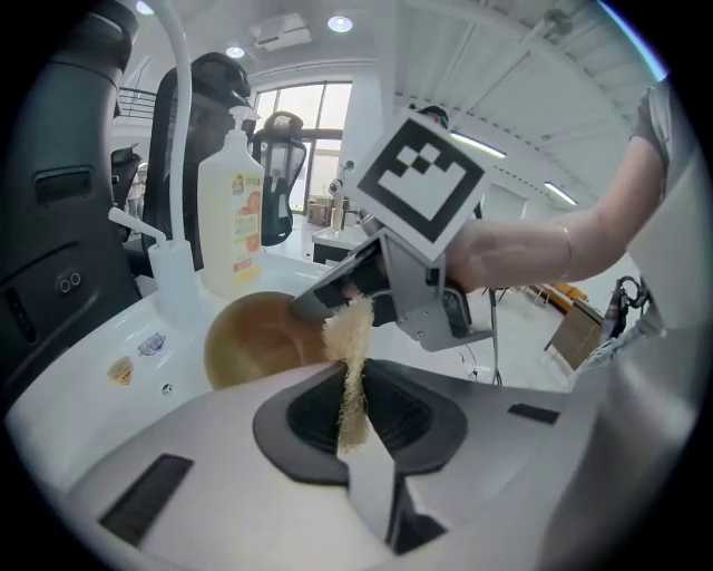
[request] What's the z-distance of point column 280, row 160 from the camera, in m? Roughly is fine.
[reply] 0.85 metres.
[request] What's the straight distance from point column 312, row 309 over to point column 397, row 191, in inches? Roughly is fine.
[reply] I'd say 4 inches.
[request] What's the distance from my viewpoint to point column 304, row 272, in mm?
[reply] Roughly 375 millimetres from the viewpoint.
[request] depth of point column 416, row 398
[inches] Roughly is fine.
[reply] The camera is 2 inches from point column 416, row 398.
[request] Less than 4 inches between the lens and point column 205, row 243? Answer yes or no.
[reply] no
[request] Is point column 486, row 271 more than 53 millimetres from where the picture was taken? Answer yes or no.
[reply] yes
